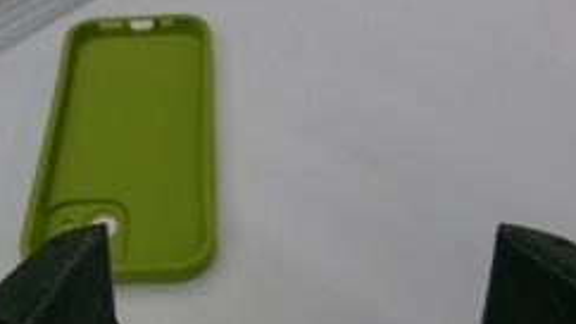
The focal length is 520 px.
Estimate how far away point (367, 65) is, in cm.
27.5
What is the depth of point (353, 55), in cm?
28.0
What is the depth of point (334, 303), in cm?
20.2
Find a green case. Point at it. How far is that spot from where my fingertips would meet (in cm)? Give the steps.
Where the fingertips would meet: at (294, 251), depth ≈ 11.2 cm
Green case: at (122, 177), depth ≈ 23.2 cm
Ahead = object depth − fingertip depth = 23.2 − 11.2 = 12.0 cm
Right of the fingertips ≈ -6.7 cm
Down from the fingertips ≈ -2.6 cm
Straight-line distance = √(ahead² + right² + down²) = √(12.0² + (-6.7)² + (-2.6)²) = 14.0 cm
